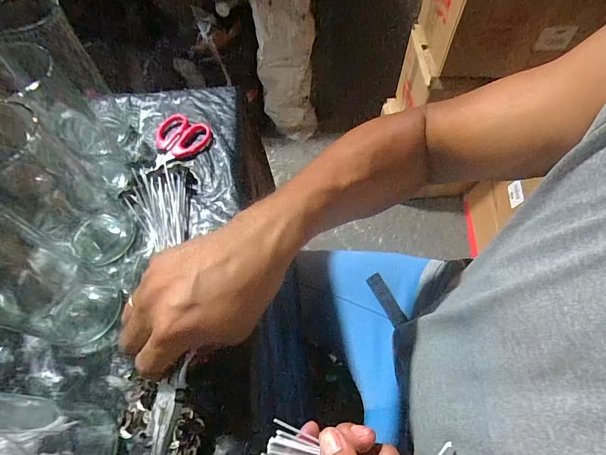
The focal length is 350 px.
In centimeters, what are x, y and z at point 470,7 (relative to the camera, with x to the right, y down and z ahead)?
(34.8, -44.9, 71.9)

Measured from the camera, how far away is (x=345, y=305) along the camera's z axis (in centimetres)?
55.5

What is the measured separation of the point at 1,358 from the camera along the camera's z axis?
315 millimetres

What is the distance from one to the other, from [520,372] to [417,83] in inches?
38.00

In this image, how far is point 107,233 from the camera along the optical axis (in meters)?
0.371

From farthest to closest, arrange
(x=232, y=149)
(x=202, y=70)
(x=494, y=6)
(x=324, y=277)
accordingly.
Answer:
(x=202, y=70) > (x=494, y=6) > (x=324, y=277) > (x=232, y=149)

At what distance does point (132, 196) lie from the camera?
0.389 m

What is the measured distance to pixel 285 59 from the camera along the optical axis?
4.006 feet

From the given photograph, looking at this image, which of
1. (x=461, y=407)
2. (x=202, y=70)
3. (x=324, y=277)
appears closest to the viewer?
(x=461, y=407)

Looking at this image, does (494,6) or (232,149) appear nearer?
(232,149)

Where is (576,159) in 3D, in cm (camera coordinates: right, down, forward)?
(18.1, -4.5, 21.9)

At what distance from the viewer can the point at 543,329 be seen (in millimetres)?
207

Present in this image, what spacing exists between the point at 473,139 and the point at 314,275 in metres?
0.350

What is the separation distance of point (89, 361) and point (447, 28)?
897 millimetres

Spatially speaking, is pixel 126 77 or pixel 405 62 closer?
pixel 405 62

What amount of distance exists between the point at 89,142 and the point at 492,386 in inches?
18.40

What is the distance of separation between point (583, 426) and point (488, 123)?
0.230 meters

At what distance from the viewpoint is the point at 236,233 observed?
26.5 cm

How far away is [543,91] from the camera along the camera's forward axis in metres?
0.250

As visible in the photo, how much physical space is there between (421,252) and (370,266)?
696mm

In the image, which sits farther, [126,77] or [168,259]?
[126,77]

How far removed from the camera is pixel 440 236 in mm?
1168

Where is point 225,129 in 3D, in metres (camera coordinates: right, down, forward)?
(-0.092, -0.118, 0.440)
